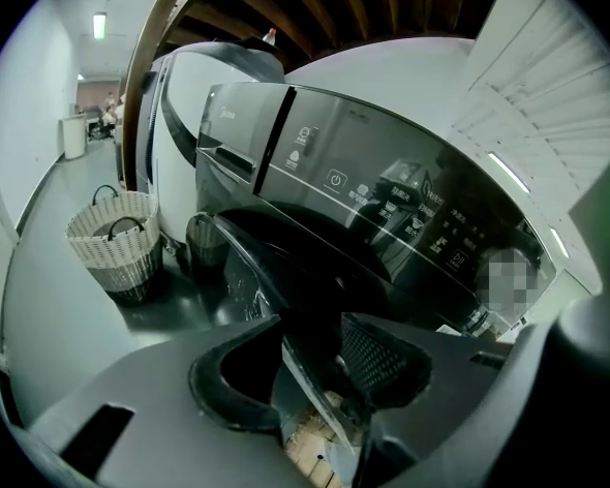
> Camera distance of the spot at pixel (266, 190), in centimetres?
I'd estimate 17.8 centimetres.
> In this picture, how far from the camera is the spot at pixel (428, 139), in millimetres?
That's 89 millimetres.
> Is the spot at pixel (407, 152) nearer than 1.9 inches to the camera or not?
No
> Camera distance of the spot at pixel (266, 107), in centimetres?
Maybe 13.7 centimetres.
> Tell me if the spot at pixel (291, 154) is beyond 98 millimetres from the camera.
Yes
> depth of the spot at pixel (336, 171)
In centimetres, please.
It's about 13.3 centimetres away.
